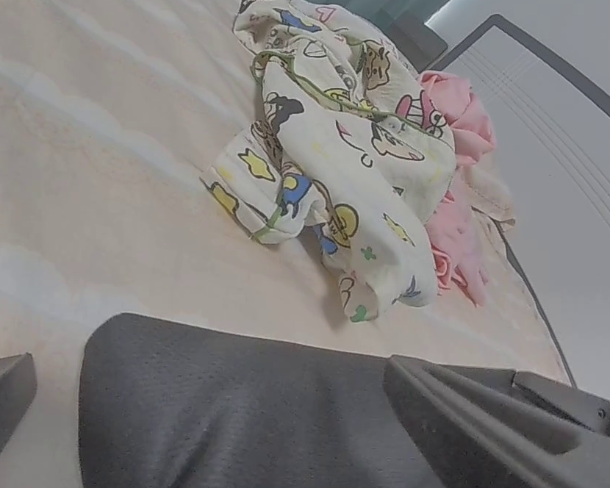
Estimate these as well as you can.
Query: From where this photo was taken, how far away is the point at (313, 241) in centimetres? Leave out the unit.
Result: 21.9
Query: Okay, the point at (262, 24) versus the point at (516, 254): which one's closer to the camera?
Result: point at (262, 24)
Query: What distance separates the point at (119, 336) from the camera in centimetres? Leave out the unit.
Result: 9.6
Query: What distance is the point at (334, 238) from the camera at in centimetres? Leave out the unit.
Result: 19.2
Query: From the camera, how far is the point at (114, 264) in centimetres? Leave out the unit.
Result: 11.1
